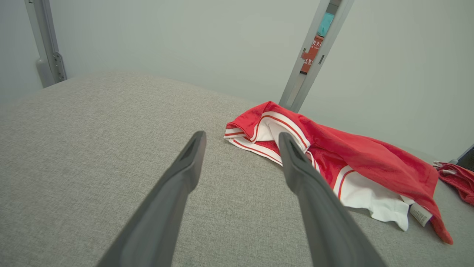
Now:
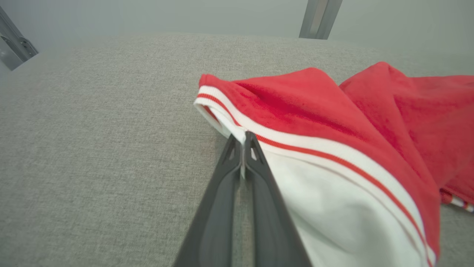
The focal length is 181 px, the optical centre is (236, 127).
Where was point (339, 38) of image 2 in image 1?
[306, 114]
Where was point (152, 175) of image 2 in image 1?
[175, 158]
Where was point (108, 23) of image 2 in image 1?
[135, 63]
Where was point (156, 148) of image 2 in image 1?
[178, 146]
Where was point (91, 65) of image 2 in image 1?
[137, 92]
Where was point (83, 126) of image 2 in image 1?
[133, 125]
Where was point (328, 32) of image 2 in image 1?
[298, 108]
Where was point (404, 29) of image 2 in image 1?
[352, 117]
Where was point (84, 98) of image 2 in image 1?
[133, 110]
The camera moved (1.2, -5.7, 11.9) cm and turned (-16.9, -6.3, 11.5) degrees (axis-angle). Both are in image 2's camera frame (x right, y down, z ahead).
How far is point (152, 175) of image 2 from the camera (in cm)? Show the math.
In image 1: (175, 158)
Lens distortion: small
With the camera's turn undone = (175, 158) rotated by (16.9, 6.3, -11.5) degrees = (199, 114)
Shift in y = 114 − 175 = -61 px
Pixels from centre = 114 − 127 = -13 px
Depth = (focal length × move down − pixels from centre × move ahead) ÷ shift = (181 × (-5.7) − (-13) × 11.9) ÷ (-61) = (-1031.7 − (-154.7)) ÷ (-61) = -877 ÷ (-61) = 14.4 cm
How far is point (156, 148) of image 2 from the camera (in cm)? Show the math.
In image 1: (178, 146)
Lens distortion: small
With the camera's turn undone = (178, 146) rotated by (16.9, 6.3, -11.5) degrees = (199, 102)
Shift in y = 102 − 148 = -46 px
Pixels from centre = 102 − 127 = -25 px
Depth = (focal length × move down − pixels from centre × move ahead) ÷ shift = (181 × (-5.7) − (-25) × 11.9) ÷ (-46) = (-1031.7 − (-297.5)) ÷ (-46) = -734.2 ÷ (-46) = 16.0 cm
